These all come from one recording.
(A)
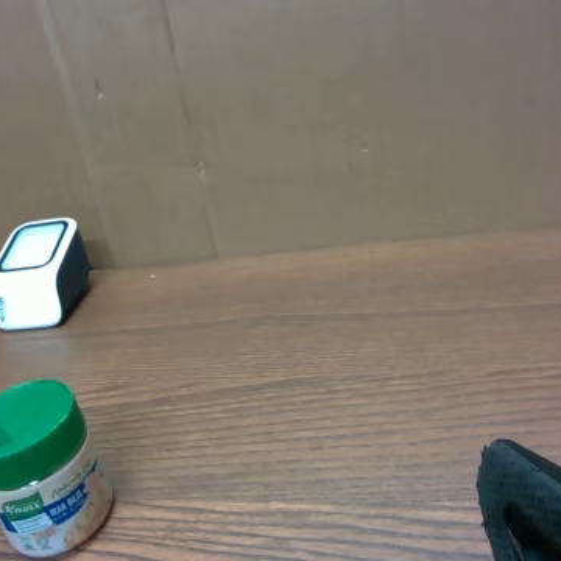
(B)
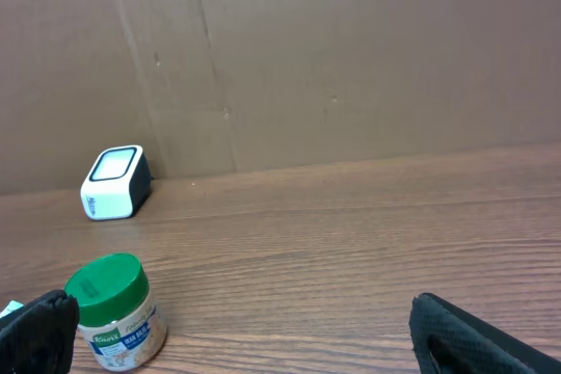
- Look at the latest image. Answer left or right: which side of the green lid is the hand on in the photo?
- right
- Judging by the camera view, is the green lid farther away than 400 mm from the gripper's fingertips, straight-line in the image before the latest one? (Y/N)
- N
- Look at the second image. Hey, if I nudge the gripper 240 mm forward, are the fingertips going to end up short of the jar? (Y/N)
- N
